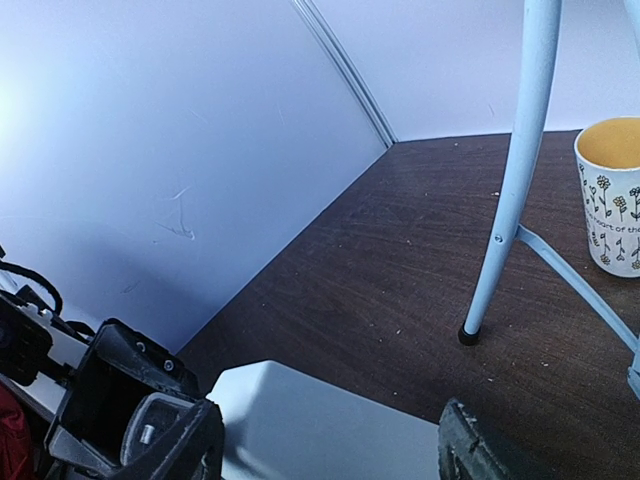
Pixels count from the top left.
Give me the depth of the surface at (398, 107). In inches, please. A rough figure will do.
29in
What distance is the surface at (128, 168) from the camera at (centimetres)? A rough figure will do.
55cm
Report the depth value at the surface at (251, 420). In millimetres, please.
90mm
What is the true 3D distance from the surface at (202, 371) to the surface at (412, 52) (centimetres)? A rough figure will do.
69cm
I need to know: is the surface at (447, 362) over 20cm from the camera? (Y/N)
Y
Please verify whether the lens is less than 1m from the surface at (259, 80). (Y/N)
Y
